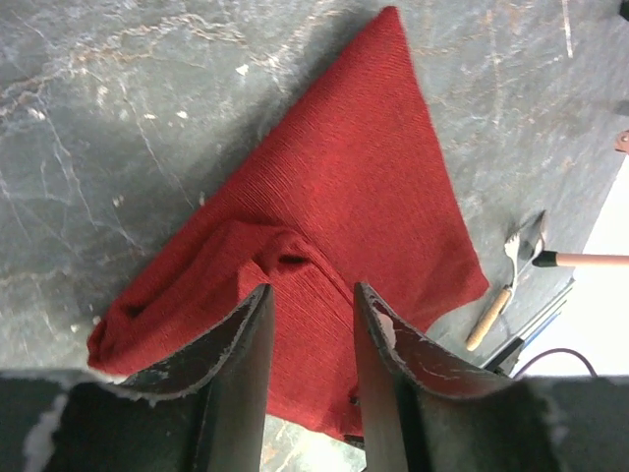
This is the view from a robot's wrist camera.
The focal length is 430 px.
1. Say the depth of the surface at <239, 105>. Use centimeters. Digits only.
15.0
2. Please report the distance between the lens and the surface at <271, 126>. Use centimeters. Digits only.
16.3
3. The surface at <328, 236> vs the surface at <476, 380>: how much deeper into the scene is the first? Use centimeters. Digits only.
14.0
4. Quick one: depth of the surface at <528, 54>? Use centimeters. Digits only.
27.6
